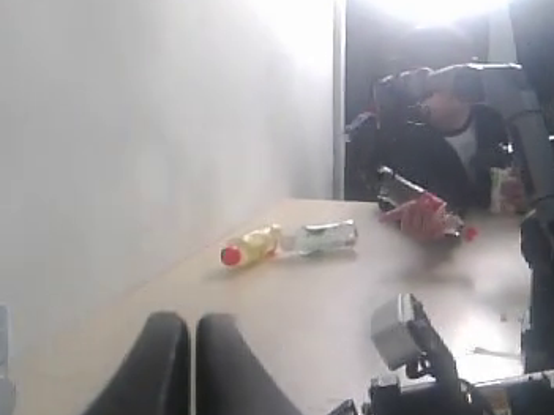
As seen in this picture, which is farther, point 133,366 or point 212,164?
point 212,164

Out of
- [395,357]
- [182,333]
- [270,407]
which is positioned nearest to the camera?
[270,407]

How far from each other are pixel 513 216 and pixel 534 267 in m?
0.809

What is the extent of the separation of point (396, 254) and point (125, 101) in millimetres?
685

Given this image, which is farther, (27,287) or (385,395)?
(27,287)

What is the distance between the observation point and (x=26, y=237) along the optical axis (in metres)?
1.109

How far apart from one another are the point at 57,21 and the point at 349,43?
1631 mm

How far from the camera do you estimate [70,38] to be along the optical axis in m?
1.175

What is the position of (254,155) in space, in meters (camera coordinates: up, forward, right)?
(0.131, 1.943, -0.055)

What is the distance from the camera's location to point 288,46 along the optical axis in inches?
83.01

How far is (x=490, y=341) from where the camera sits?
3.927 feet

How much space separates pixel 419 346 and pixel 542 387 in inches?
3.19

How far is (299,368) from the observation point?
1107 millimetres

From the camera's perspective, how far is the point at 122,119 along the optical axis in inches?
52.49

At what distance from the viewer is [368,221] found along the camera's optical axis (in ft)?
6.609

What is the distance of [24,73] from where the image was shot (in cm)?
107.5

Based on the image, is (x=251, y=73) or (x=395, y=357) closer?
(x=395, y=357)

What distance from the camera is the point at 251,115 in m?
1.903

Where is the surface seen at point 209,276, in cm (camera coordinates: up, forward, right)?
(-14.0, 155.9, -13.7)

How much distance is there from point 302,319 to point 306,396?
0.293 metres

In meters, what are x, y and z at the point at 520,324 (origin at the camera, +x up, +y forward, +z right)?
(-0.182, 1.269, 0.376)

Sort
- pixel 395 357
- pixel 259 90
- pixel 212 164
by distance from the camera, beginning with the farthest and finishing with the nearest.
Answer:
pixel 259 90, pixel 212 164, pixel 395 357

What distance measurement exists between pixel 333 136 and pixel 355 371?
1575 millimetres
